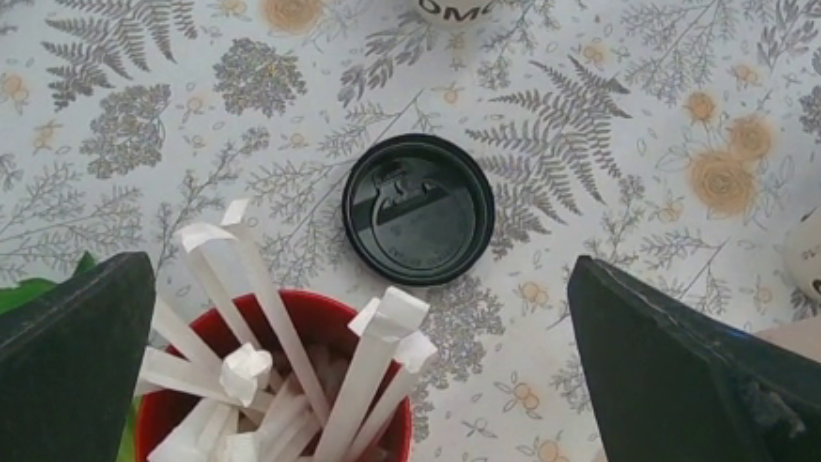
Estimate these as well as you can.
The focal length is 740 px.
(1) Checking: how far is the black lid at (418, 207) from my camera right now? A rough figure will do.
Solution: 45 centimetres, roughly.
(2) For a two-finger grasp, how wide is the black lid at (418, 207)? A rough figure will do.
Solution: 9 centimetres
